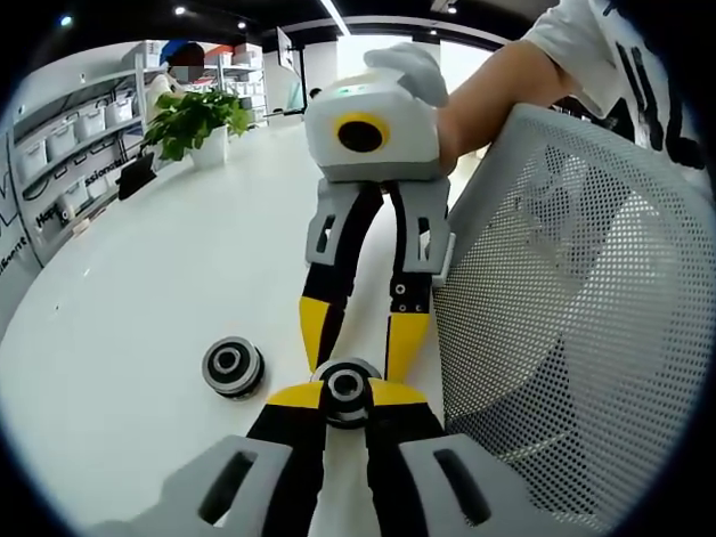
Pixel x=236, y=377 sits 12.5 cm from the camera.
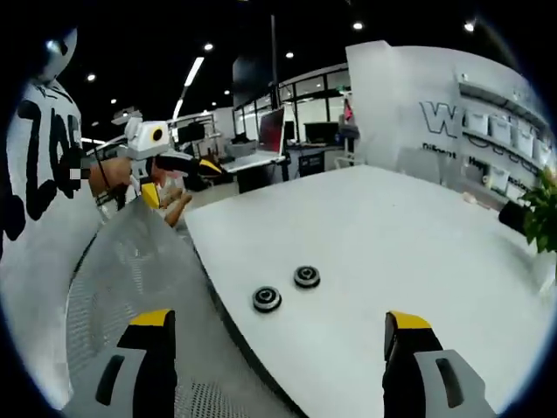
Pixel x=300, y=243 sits 35.6 cm from the camera.
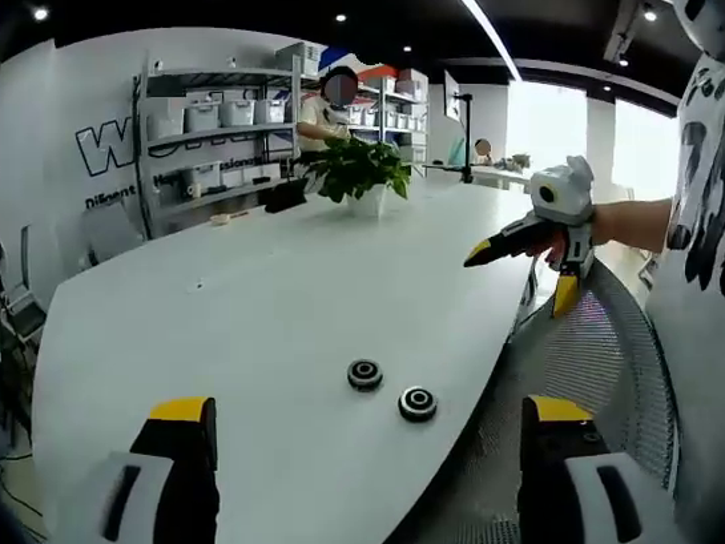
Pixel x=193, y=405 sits 8.6 cm from the camera.
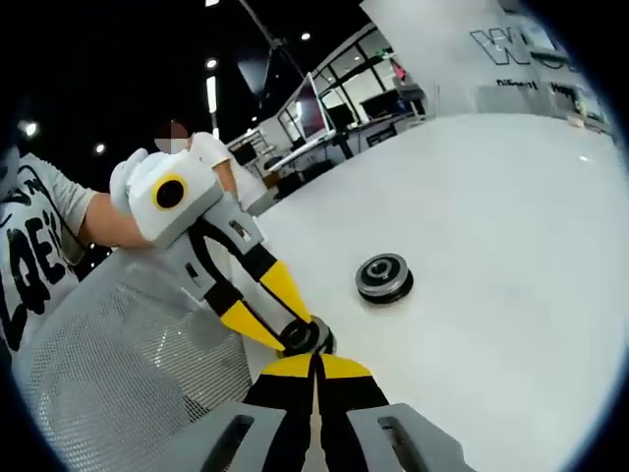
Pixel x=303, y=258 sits 25.6 cm from the camera.
